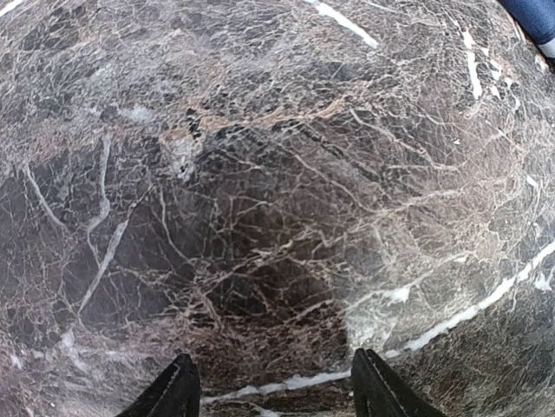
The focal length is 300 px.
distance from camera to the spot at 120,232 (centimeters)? 10.0 centimeters
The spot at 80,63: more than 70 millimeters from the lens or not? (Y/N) Y
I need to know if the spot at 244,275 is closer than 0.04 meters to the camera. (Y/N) N
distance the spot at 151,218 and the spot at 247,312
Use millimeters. 48 millimeters
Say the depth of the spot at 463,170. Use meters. 0.107 meters
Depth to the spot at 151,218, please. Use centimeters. 10.1 centimeters
